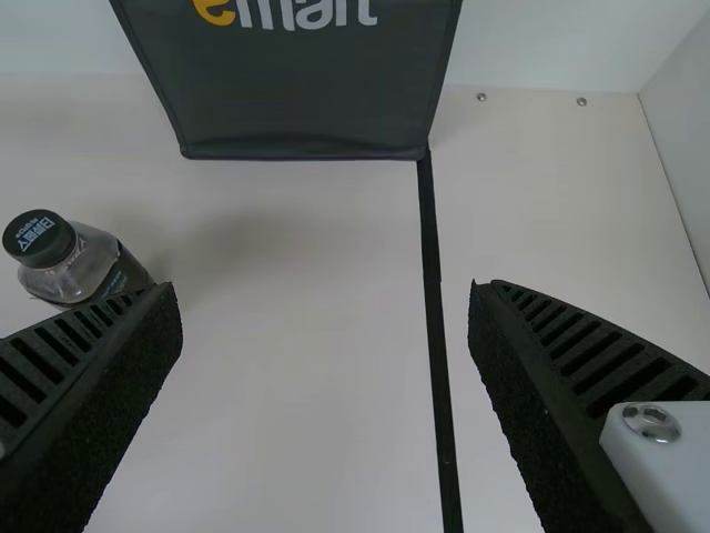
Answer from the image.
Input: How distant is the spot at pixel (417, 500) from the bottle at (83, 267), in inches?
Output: 13.1
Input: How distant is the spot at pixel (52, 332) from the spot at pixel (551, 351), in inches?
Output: 3.9
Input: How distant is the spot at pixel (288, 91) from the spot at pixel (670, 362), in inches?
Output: 16.5
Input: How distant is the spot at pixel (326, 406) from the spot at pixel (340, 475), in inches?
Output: 2.4
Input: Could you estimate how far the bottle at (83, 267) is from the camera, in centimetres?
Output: 31.9
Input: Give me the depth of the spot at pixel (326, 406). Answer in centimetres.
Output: 41.1
